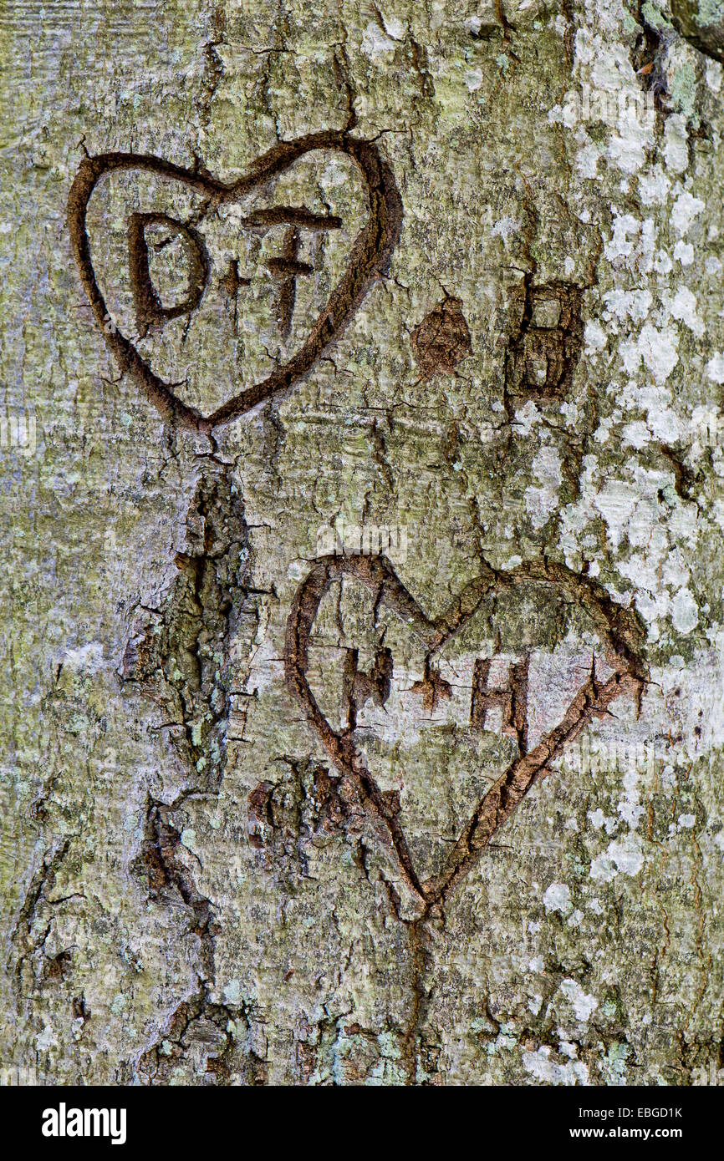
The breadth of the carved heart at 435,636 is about 14.5 cm.
